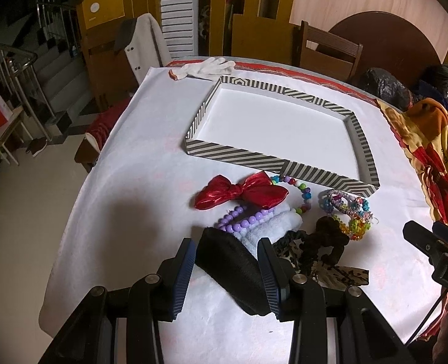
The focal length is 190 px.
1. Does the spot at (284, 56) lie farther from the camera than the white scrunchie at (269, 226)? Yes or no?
yes
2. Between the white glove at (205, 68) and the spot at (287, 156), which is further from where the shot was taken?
the white glove at (205, 68)
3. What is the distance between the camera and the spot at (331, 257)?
about 19.5 centimetres
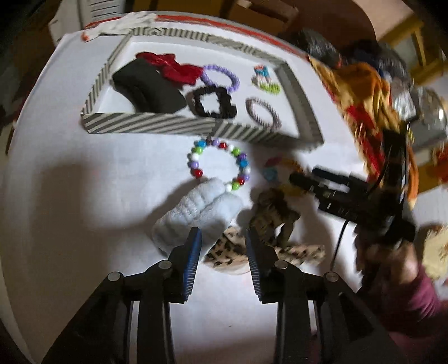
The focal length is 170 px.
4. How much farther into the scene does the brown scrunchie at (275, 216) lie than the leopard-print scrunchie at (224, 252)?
about 3.4 centimetres
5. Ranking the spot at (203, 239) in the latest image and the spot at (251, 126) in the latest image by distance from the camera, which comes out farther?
the spot at (251, 126) in the latest image
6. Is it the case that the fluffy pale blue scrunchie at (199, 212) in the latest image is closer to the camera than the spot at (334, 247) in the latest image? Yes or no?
yes
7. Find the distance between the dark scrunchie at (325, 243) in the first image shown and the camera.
about 20.6 centimetres
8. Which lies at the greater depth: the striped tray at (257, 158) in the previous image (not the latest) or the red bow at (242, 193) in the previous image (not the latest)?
the striped tray
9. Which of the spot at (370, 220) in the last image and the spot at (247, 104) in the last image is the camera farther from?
the spot at (247, 104) in the last image
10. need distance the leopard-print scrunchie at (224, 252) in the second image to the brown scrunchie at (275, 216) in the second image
about 7.0 centimetres
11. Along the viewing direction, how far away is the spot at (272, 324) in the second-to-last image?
about 16.7 centimetres
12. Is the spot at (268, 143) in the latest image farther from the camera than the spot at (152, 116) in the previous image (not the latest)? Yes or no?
no
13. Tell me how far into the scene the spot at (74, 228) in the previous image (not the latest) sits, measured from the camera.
about 21.5 centimetres
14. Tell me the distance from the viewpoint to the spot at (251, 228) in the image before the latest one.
about 20.1 centimetres
